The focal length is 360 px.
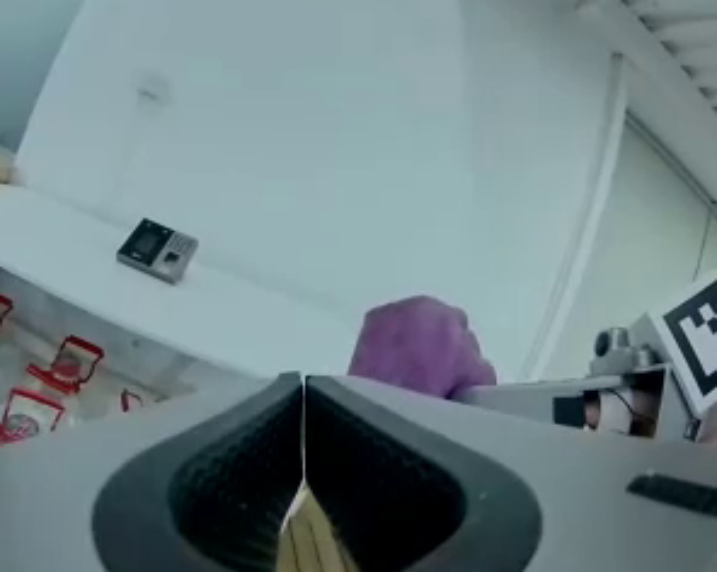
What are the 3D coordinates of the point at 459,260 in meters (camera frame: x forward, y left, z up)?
(1.537, -0.421, 0.099)

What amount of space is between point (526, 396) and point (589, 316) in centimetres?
233.1

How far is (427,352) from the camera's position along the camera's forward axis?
0.230 metres

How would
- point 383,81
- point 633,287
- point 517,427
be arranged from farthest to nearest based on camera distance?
point 633,287
point 383,81
point 517,427

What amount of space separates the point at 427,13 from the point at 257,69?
74.5 cm

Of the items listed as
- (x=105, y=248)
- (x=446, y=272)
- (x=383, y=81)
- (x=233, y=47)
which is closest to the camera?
(x=105, y=248)

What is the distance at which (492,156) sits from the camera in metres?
1.476

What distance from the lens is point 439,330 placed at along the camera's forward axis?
0.238m

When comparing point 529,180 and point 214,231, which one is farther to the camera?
point 529,180

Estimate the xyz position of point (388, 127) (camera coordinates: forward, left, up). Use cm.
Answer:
(129.0, -12.6, 58.9)

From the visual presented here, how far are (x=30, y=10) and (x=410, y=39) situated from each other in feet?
5.745

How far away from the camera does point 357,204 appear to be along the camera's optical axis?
4.351ft

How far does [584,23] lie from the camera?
1.470 metres

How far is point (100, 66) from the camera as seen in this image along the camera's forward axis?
0.895 m

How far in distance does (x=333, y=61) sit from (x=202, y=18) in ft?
1.650

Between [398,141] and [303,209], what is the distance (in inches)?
17.65

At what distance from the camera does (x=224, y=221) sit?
1.183 meters

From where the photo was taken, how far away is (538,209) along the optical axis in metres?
1.633

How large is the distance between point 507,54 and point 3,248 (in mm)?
1876

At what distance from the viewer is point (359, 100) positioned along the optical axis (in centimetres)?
122.7

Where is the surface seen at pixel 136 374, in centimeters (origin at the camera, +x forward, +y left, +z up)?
(85.1, 56.1, -25.1)

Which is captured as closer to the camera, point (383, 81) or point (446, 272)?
point (383, 81)

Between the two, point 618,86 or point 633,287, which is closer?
point 618,86
